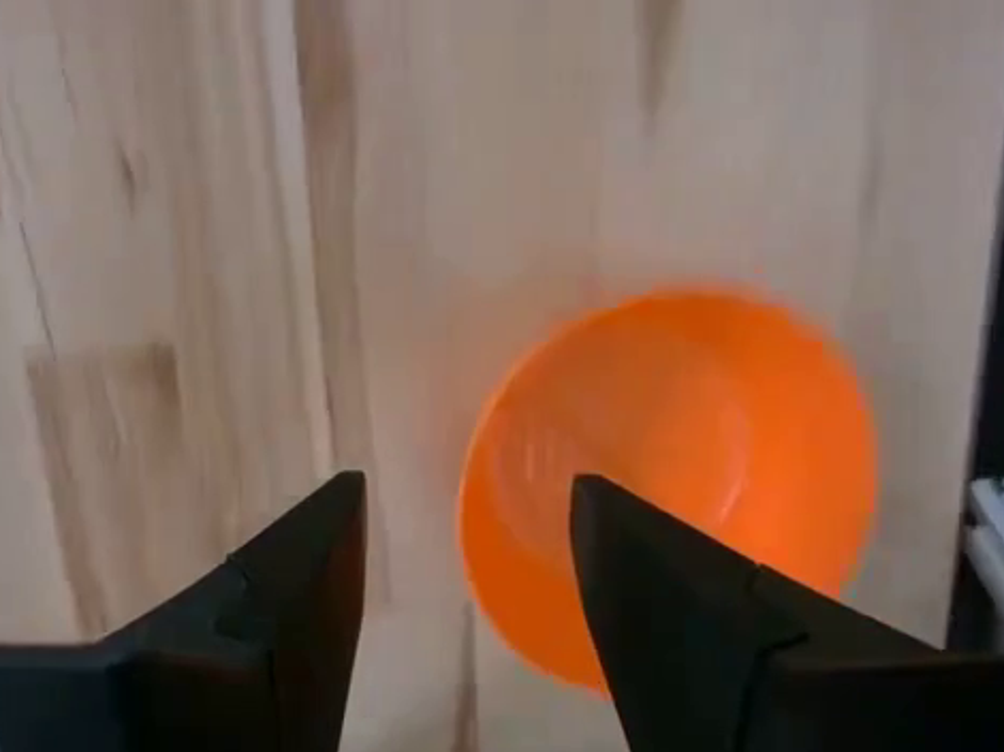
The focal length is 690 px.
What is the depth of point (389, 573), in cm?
23.6
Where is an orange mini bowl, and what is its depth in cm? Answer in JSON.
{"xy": [691, 396], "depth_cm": 23.0}
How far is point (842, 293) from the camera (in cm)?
23.5
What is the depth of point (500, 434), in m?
0.227
